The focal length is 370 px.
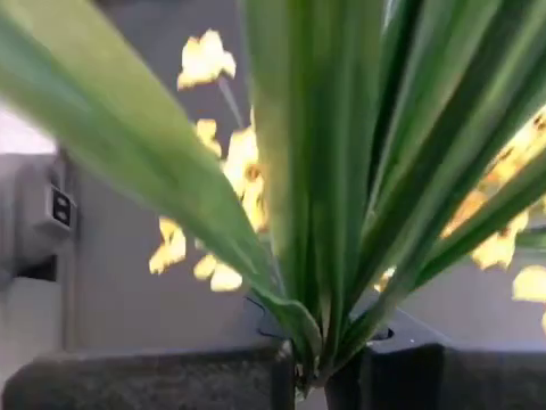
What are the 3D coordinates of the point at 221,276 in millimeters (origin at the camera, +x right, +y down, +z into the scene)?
(-59, 81, 424)

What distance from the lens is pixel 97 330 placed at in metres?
0.411

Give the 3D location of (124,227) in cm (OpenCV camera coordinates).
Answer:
(-18.6, 2.8, 46.2)

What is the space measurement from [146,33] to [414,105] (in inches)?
25.59

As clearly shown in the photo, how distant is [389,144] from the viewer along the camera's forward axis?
0.073 metres

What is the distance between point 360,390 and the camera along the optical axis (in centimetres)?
6.2

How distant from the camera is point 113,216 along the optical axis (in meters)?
0.470

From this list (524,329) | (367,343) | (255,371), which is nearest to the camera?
(255,371)

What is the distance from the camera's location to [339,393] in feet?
0.241

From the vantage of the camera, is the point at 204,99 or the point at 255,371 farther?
the point at 204,99

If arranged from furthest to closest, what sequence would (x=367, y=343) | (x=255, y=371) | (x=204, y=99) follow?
1. (x=204, y=99)
2. (x=367, y=343)
3. (x=255, y=371)

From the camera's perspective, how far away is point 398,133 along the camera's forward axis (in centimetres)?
7.2

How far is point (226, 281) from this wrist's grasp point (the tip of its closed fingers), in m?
0.326

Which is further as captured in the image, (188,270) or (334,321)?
(188,270)

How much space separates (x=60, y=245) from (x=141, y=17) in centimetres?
41.3

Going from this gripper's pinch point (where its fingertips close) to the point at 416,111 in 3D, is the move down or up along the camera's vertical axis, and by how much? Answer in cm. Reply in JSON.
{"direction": "up", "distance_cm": 3.6}

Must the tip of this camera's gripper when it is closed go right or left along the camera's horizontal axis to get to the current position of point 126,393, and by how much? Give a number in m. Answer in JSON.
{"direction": "left", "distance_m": 0.025}

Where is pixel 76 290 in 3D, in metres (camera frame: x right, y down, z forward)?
(-0.229, 0.100, 0.430)

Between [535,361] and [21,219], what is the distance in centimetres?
54.0

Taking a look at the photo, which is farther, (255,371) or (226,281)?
(226,281)

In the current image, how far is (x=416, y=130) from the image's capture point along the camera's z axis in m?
0.072

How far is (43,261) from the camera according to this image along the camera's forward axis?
45.0cm

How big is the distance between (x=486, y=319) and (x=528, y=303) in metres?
0.050

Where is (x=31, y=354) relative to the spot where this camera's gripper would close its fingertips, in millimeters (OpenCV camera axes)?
(-275, 145, 292)

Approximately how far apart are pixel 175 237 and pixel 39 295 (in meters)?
0.170

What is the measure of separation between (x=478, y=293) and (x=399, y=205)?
0.387 meters

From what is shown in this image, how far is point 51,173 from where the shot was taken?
1.649 ft
